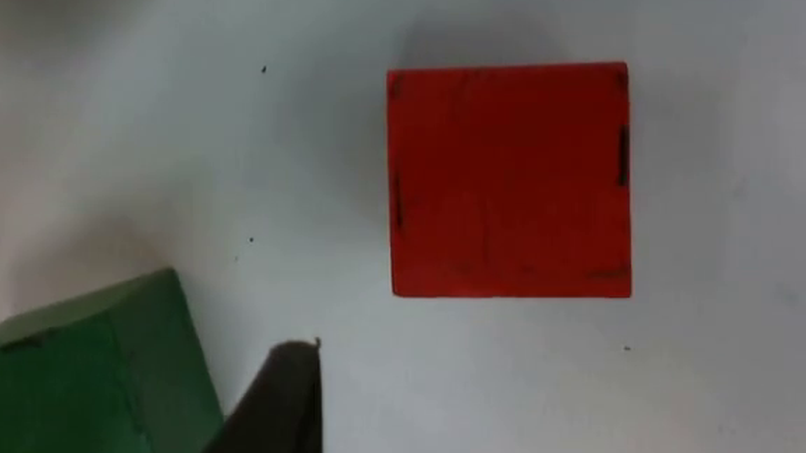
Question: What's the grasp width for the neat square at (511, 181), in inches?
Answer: 1.9

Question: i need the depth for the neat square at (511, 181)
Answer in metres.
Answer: 0.178

